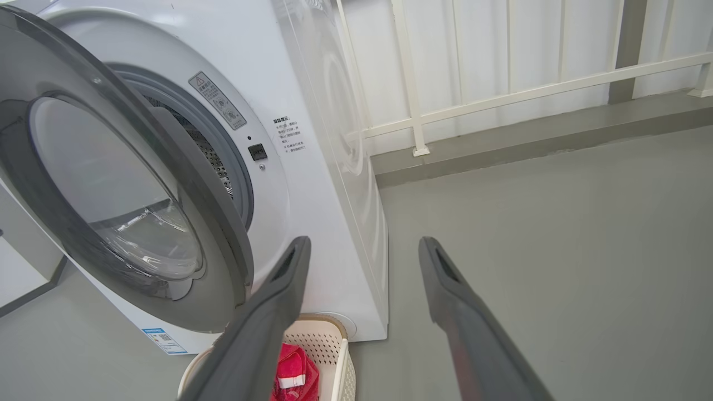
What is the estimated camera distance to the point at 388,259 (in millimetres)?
800

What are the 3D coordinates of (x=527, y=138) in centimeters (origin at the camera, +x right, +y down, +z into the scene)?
(70.6, -24.7, 108.4)

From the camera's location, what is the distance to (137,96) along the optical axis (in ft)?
0.763

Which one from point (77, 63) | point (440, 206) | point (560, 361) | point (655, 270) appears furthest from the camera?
point (440, 206)

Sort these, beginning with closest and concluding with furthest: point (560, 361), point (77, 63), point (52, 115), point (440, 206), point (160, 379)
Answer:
1. point (77, 63)
2. point (52, 115)
3. point (560, 361)
4. point (160, 379)
5. point (440, 206)

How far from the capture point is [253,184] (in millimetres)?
429

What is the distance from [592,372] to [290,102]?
62.6 cm

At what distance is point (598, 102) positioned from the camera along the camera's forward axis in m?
1.136

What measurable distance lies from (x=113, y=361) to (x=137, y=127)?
868 mm

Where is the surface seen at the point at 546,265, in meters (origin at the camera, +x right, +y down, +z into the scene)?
(0.462, 0.158, 0.636)

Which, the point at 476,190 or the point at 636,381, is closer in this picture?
the point at 636,381

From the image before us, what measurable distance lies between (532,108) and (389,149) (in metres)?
0.661

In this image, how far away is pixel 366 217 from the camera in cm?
57.8

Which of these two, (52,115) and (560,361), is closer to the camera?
(52,115)

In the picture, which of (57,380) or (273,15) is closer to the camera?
(273,15)

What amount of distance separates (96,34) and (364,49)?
0.958m

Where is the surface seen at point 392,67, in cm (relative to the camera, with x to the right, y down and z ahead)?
(17.1, -55.4, 113.5)

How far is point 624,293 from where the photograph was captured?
0.519 meters

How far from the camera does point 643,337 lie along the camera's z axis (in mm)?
444

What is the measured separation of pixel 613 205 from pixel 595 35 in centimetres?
68.9

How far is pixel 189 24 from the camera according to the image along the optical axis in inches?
12.18

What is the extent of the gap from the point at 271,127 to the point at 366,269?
0.289m

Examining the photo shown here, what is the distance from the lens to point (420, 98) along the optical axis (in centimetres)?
119.1
